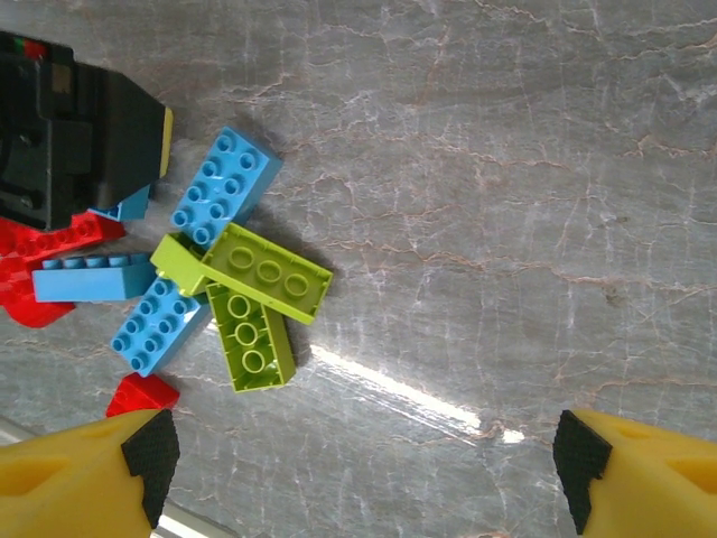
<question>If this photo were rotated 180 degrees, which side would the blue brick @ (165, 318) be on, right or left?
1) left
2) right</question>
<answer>2)</answer>
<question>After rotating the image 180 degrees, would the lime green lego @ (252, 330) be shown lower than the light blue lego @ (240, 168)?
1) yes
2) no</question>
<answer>2)</answer>
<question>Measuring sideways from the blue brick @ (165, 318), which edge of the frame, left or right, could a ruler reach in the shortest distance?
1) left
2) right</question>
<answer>1)</answer>
